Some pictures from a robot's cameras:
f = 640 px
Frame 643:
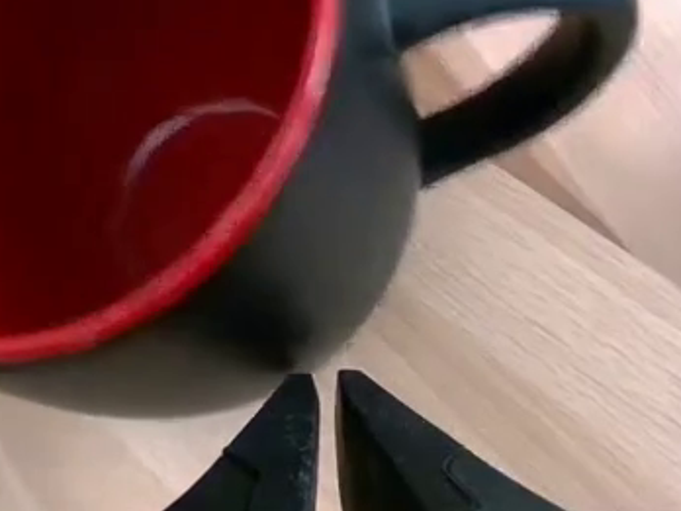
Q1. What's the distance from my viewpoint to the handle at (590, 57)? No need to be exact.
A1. roughly 104 mm

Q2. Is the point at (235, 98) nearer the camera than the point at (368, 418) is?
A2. no

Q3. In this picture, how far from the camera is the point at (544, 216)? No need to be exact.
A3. roughly 173 mm

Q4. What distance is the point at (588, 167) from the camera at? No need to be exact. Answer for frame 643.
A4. roughly 222 mm

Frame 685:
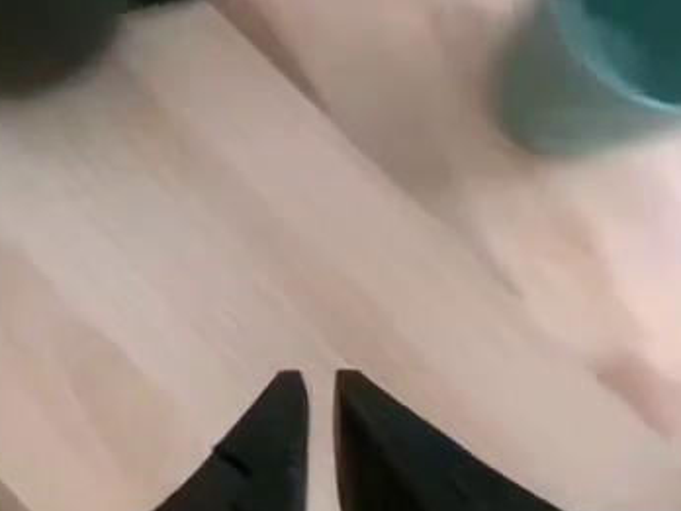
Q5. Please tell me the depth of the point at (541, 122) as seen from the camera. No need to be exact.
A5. roughly 283 mm

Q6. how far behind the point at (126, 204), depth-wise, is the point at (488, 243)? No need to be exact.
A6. roughly 63 mm

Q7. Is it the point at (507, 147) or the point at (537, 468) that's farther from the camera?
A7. the point at (507, 147)

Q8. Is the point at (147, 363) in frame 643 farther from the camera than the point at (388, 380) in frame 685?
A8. no

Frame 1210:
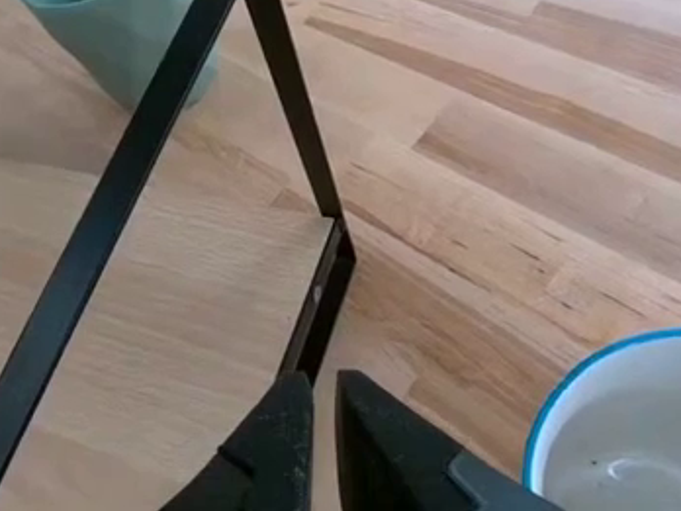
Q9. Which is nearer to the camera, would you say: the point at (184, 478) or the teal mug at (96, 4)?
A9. the point at (184, 478)

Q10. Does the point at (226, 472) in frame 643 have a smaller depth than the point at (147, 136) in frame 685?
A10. yes

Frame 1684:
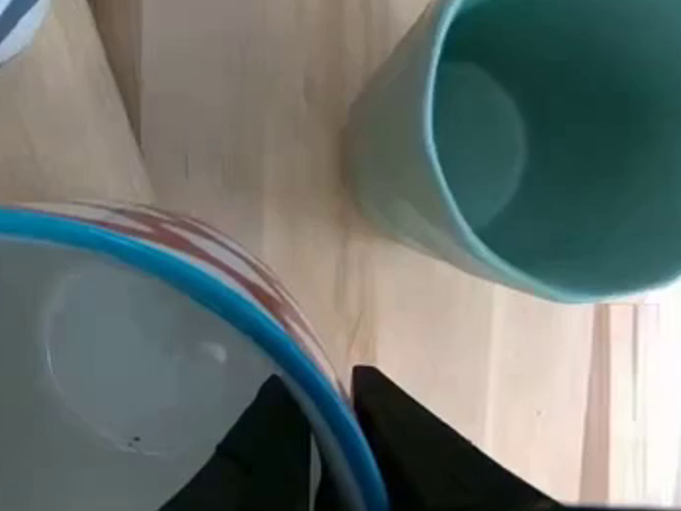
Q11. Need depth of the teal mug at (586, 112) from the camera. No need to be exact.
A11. roughly 214 mm

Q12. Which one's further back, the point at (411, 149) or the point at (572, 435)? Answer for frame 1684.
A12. the point at (572, 435)

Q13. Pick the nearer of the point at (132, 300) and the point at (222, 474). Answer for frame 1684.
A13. the point at (222, 474)

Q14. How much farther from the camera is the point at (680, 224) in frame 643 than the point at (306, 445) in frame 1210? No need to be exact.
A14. 140 mm

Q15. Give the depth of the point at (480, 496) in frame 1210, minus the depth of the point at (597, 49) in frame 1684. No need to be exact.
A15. -130 mm

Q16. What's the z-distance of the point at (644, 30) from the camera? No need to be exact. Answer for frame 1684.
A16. roughly 179 mm

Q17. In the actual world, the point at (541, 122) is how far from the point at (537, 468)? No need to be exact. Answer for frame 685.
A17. roughly 143 mm

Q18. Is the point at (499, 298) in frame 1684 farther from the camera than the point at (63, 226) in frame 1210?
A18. no

